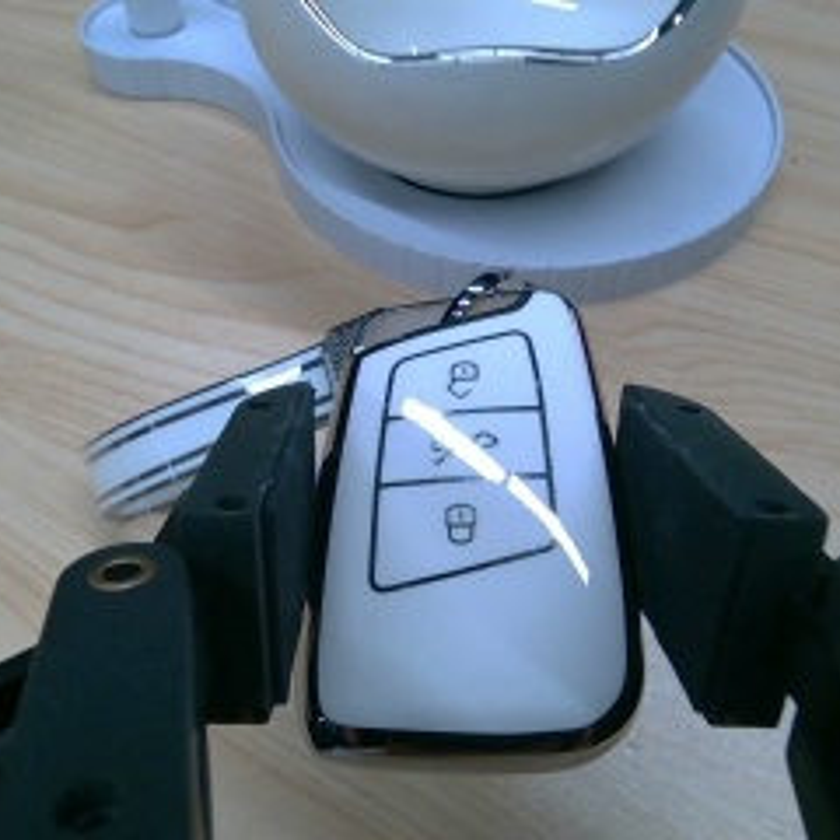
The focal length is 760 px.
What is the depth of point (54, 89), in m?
0.288
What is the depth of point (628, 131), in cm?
18.7
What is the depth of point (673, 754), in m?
0.151
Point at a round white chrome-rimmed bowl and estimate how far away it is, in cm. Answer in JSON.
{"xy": [484, 96], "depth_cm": 16.9}
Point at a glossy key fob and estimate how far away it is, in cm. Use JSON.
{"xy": [474, 656], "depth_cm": 8.3}
